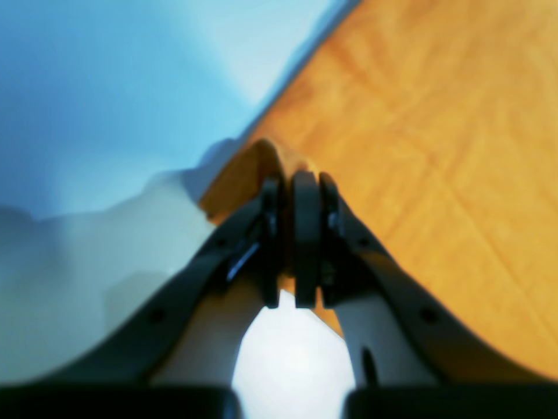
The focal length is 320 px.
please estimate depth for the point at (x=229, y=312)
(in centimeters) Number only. 8.3
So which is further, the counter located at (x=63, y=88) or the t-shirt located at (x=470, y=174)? t-shirt
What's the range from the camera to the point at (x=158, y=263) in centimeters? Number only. 13.6
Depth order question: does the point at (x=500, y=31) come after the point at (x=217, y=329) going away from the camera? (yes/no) Yes
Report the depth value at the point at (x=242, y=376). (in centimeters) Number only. 15.6
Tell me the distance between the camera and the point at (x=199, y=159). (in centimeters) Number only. 13.8
